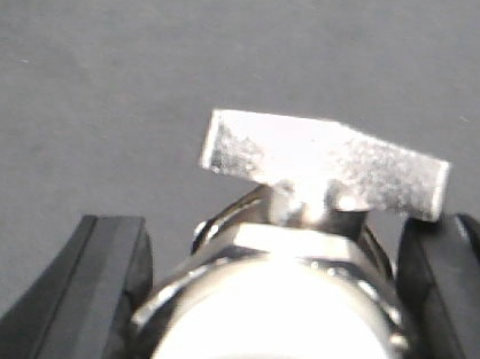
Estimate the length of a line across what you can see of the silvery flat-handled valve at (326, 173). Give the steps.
Actual size: about 4.5 cm
Opposite edges: (201, 160), (445, 186)
Size in pixels = sqrt((445 - 201)^2 + (186 - 160)^2) = 245 px
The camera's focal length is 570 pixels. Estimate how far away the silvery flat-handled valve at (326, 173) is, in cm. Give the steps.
Depth = focal length * actual size / size in pixels = 570 * 4.5 / 245 = 10.5 cm
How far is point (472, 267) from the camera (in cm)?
9.3
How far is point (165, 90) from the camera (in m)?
0.642
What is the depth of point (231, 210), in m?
0.116
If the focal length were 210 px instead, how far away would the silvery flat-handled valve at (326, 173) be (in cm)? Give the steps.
Depth = focal length * actual size / size in pixels = 210 * 4.5 / 245 = 3.9 cm
